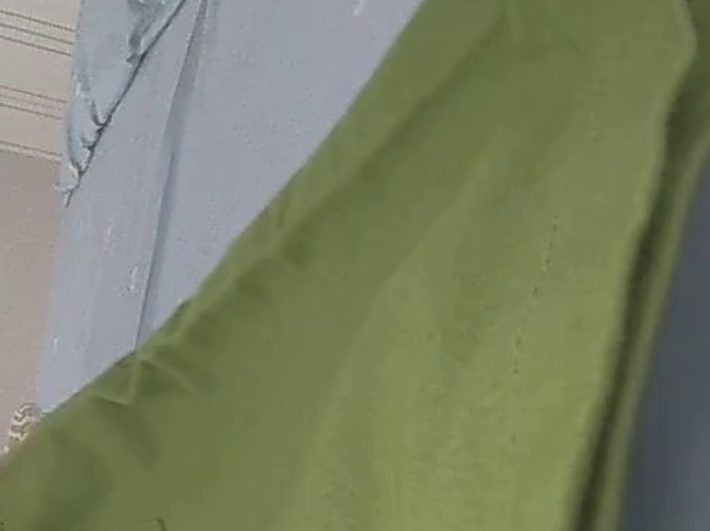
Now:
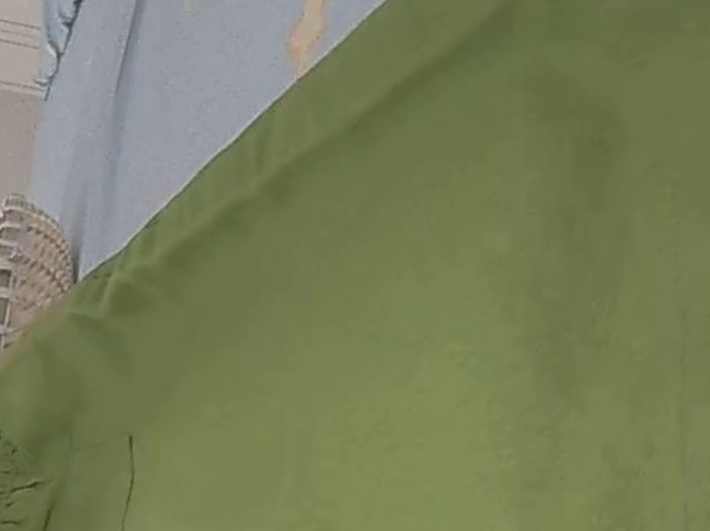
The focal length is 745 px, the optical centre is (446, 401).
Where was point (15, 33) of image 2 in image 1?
[42, 106]
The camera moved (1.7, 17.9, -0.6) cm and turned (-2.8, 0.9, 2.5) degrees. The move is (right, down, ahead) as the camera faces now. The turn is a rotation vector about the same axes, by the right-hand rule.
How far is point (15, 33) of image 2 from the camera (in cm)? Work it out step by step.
In image 1: (42, 106)
Lens distortion: too large to triangulate
Depth ≈ 187.2 cm
